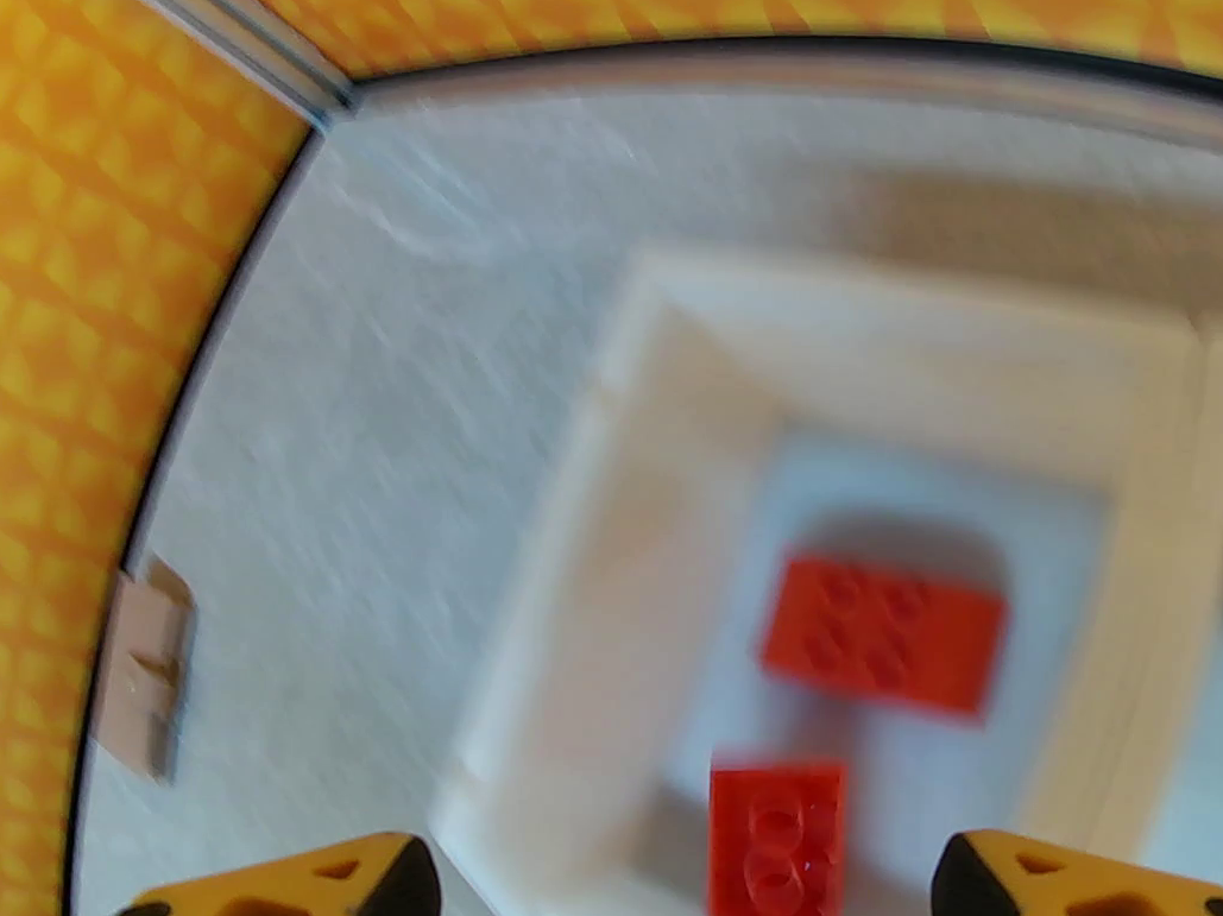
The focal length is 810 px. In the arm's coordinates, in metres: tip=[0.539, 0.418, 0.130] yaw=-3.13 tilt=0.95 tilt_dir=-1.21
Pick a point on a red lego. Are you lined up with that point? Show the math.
Red lego: pixel (777, 817)
Where the gripper would land if lowered vertically: (871, 805)
Gap right in the image ≈ -0.018 m
Gap up in the image ≈ -0.001 m
Image right, in the arm's axes = (cos(yaw), sin(yaw)) = (cos(-3.13), sin(-3.13)) = (-1.000, -0.012)
Image up, in the arm's axes = (-sin(yaw), cos(yaw)) = (0.012, -1.000)
Move = gap right × image right + gap up × image up = -0.018 × (-1.000, -0.012) + (-0.001) × (0.012, -1.000) = (0.018, 0.001) m
Goal = tip + move = (0.539, 0.418) + (0.018, 0.001) = (0.557, 0.419) m
Distance to move = √(0.018² + 0.001²) = 0.018 m
Lined up (within 0.02 m)? 0.018 < 0.02, so yes
